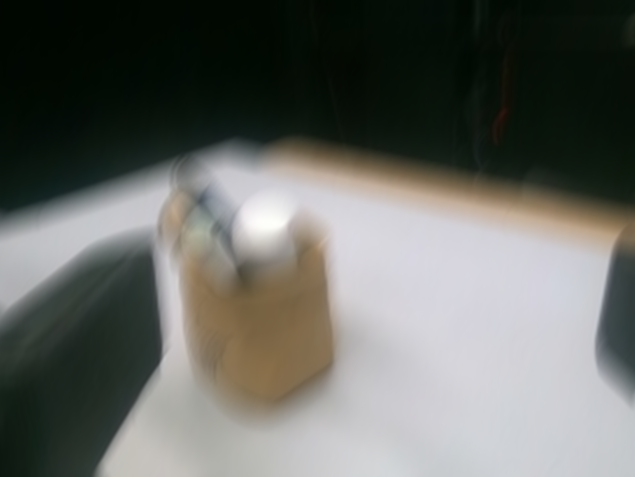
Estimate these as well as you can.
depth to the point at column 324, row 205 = 0.498 metres.
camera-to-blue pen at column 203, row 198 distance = 0.196 metres.
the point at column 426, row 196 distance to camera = 0.541 metres.
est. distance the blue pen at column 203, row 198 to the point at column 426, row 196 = 0.383 metres.
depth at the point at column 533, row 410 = 0.243 metres.
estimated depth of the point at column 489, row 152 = 2.101 metres.
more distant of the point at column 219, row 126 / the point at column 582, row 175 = The point at column 582, row 175.
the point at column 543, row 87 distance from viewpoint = 1.868 metres.
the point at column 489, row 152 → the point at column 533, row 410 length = 2.008 metres.
